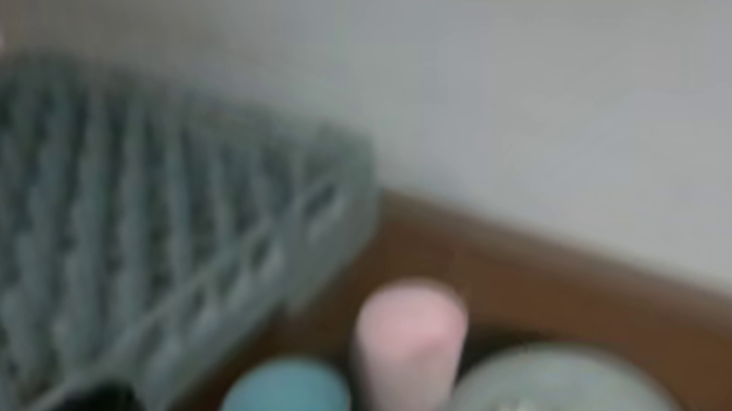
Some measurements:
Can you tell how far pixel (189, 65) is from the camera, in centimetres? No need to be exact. Close to 92 centimetres.
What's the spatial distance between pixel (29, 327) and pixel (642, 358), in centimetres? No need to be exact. 51 centimetres
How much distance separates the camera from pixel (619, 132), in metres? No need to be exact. The camera is 0.65 metres from pixel (619, 132).
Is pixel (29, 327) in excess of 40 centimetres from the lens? yes
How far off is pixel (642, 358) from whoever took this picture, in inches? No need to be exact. Close to 24 inches.
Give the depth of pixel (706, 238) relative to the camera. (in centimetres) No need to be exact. That's 66 centimetres.
